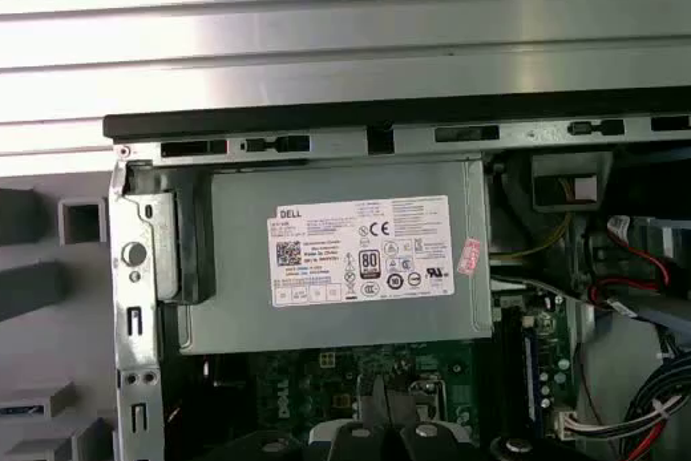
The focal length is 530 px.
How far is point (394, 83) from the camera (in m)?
0.385
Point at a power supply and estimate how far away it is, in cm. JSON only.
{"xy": [340, 258], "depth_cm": 22.3}
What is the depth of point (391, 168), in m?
0.224
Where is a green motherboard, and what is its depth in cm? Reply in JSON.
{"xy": [326, 376], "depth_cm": 35.9}
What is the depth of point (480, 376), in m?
0.362
